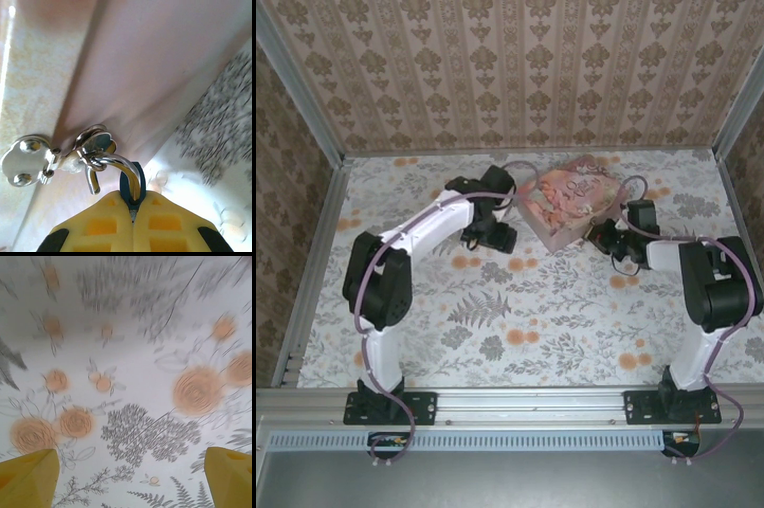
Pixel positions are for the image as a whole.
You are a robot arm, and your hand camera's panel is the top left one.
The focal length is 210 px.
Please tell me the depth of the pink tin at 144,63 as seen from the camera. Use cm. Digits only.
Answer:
6
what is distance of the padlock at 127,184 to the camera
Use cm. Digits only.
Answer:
9
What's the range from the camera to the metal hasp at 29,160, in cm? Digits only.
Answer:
7
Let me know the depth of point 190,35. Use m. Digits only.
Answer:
0.06
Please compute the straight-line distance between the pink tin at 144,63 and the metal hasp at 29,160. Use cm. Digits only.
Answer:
5
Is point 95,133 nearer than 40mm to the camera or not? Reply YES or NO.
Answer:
NO.
